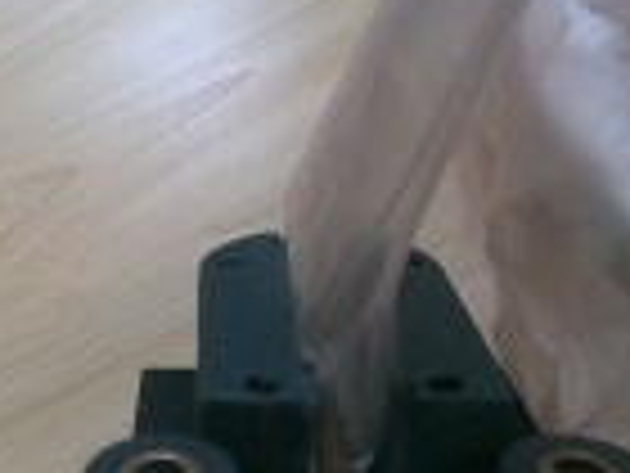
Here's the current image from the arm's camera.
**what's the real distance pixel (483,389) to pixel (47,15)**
31.9 cm

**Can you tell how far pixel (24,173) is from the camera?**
30.3 cm

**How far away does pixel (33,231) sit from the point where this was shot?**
28.6 cm

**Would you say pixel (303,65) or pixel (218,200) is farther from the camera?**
pixel (303,65)

